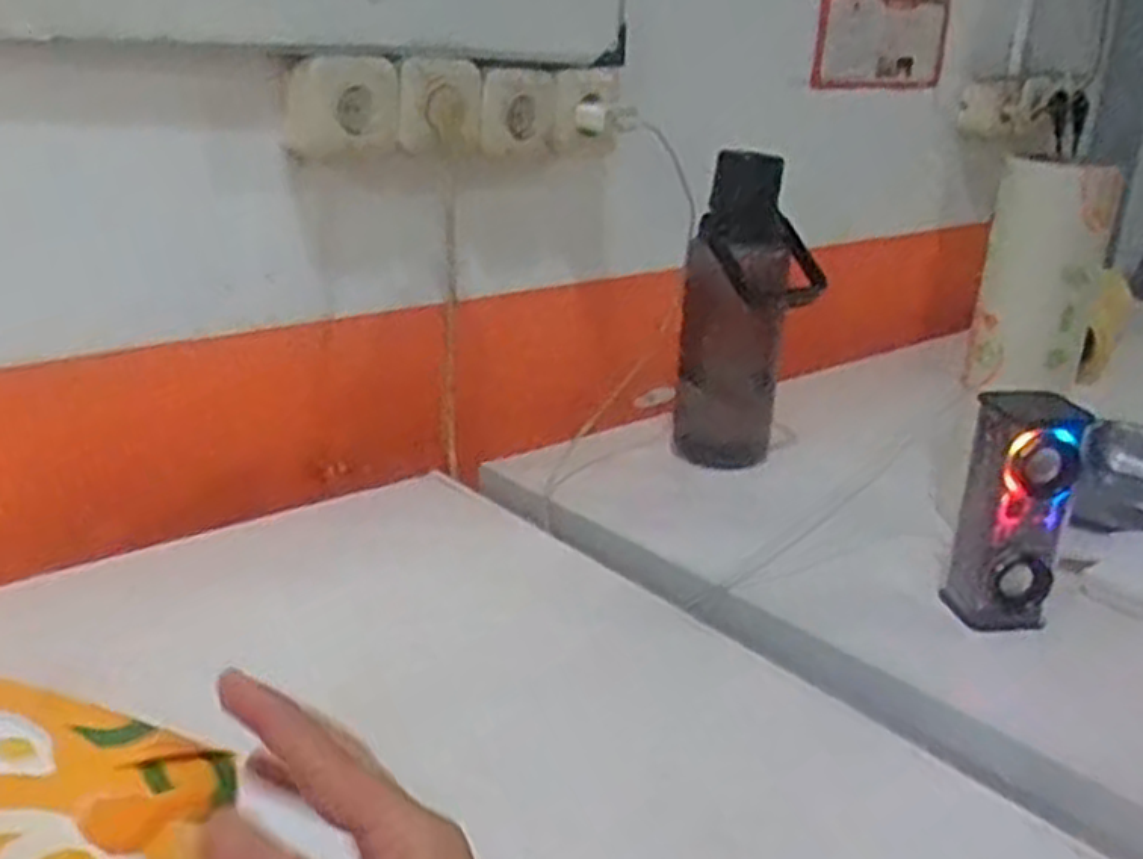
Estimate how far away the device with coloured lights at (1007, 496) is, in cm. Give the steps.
Edge pixels: (1040, 391), (990, 632)
Actual span ≈ 17.4 cm
Apparent span = √((1040 - 990)² + (632 - 391)²) = 246 px
Focal length ≈ 1070 px
Depth = focal length × actual span / apparent span = 1070 × 17.4 / 246 = 75.7 cm
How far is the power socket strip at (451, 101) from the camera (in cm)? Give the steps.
Edge pixels: (282, 106), (615, 106)
Actual span ≈ 27.7 cm
Apparent span = 615 - 282 = 333 px
Depth = focal length × actual span / apparent span = 1070 × 27.7 / 333 = 89.0 cm
